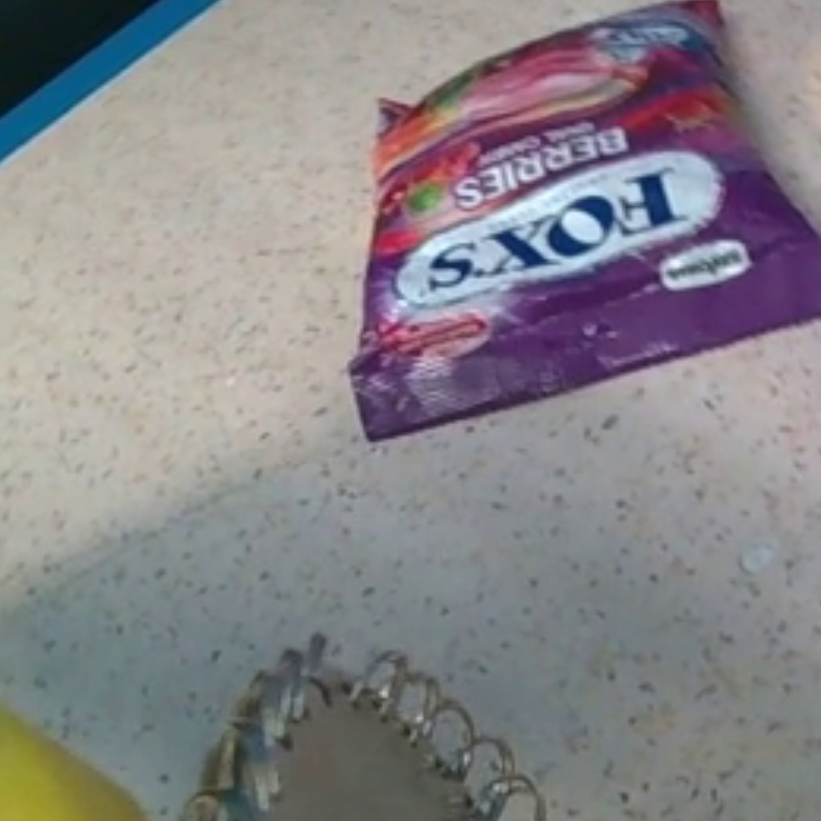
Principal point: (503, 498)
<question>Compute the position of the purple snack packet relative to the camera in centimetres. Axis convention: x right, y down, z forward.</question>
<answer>[2.3, -7.7, 35.0]</answer>
